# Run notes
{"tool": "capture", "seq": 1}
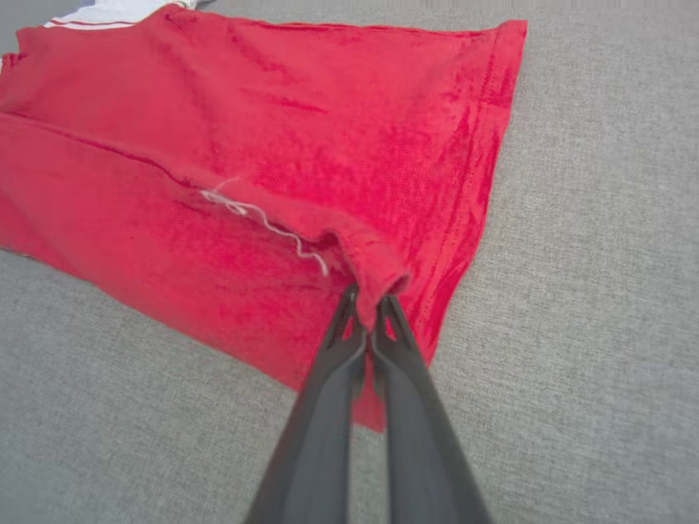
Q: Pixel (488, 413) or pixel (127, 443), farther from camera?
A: pixel (127, 443)
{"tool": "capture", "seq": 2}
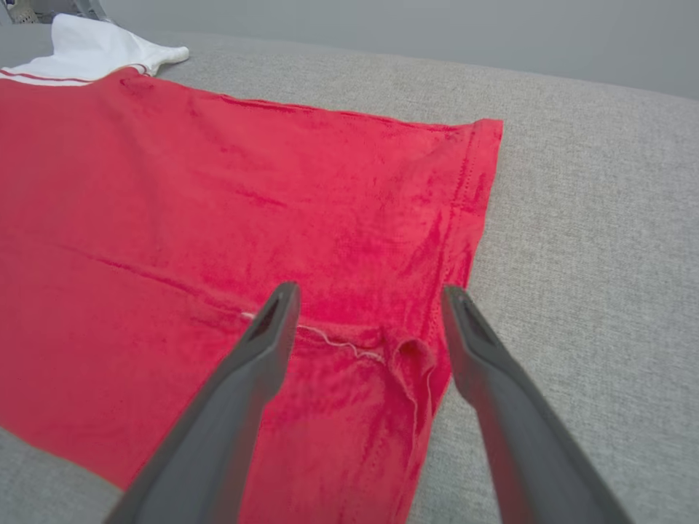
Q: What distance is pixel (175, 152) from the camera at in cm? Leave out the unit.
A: 23.3
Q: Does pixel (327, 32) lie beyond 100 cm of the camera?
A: nope
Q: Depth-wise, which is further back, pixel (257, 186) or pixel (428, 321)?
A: pixel (257, 186)
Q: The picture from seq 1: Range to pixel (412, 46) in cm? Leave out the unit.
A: 23.7
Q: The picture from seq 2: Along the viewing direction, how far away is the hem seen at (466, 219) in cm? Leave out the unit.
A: 18.6
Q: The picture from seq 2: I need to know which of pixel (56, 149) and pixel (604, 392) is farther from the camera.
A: pixel (56, 149)
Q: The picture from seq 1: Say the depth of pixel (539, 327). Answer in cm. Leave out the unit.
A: 15.5
